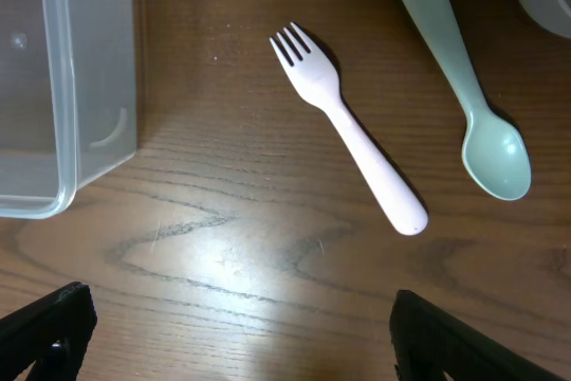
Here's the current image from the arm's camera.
If I want the fingers aimed exactly at the spoon at (495,157), how do I shift them without going forward? Round it. Write numbers in words. -> Sixteen centimetres right and zero centimetres up.
fingertips to the fork at (307,65), full move in tool frame pls
Round it. Write numbers in words. -> Four centimetres right, five centimetres up and fifteen centimetres forward.
how far till the fingertips are even with the spoon at (495,157)
Round it. Write numbers in words. -> Twelve centimetres.
